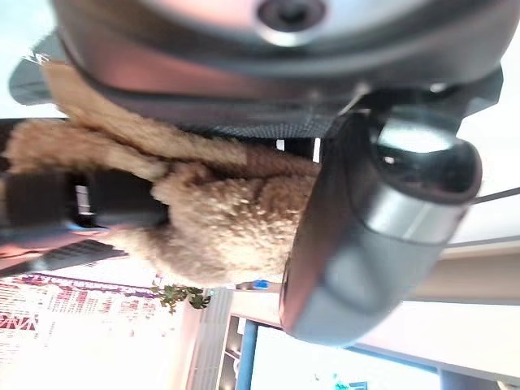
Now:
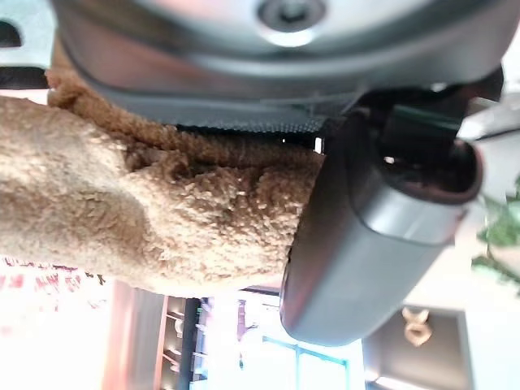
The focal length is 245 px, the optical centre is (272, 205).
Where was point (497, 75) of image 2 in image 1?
on the gripper
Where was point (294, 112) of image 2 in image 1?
on the gripper
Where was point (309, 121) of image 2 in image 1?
on the gripper
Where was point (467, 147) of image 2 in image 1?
on the gripper
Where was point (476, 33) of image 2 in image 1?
on the gripper
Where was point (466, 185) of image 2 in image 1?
on the gripper
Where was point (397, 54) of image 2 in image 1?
on the gripper
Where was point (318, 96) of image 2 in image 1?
on the gripper
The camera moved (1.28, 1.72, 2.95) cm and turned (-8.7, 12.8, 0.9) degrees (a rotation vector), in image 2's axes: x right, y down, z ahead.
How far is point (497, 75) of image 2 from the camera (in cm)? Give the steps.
Same point in image 1: it moves with the camera, so can't triangulate
Depth by eye ≈ 5.7 cm
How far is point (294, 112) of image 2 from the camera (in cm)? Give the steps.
Same point in image 1: it moves with the camera, so can't triangulate
Depth by eye ≈ 7.4 cm
